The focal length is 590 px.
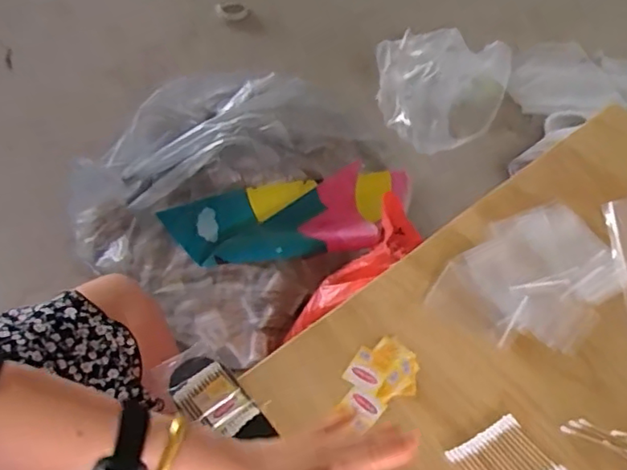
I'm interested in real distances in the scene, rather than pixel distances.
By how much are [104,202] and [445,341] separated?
2.865 ft

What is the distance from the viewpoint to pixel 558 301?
0.660 meters

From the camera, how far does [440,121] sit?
1.469 metres

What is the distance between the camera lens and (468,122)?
1.486 meters

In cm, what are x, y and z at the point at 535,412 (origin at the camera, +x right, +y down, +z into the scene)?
(22.4, 17.9, 59.3)

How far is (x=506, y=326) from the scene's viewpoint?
2.118 ft

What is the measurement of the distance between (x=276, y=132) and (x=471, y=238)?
559mm

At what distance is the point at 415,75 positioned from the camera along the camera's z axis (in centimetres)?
141.1

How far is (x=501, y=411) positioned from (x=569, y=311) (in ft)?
0.482

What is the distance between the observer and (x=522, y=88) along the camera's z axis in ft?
5.433

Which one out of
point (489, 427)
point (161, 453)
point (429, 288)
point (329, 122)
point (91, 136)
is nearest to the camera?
point (161, 453)

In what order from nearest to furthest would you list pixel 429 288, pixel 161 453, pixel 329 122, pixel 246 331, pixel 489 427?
pixel 161 453, pixel 489 427, pixel 429 288, pixel 246 331, pixel 329 122

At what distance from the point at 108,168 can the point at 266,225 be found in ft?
1.198

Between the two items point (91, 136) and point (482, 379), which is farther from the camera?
point (91, 136)

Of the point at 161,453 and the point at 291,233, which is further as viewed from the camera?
the point at 291,233

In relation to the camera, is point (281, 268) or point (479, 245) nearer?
point (479, 245)

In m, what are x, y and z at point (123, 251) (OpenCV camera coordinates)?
(-0.387, 0.034, 1.205)

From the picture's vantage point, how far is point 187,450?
43.9cm

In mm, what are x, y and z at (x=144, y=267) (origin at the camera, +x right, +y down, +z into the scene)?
(-336, 66, 1177)

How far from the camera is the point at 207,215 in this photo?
115.6 cm

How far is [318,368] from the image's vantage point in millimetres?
619

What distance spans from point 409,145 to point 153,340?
95.0 centimetres

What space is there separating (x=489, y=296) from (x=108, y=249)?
831mm
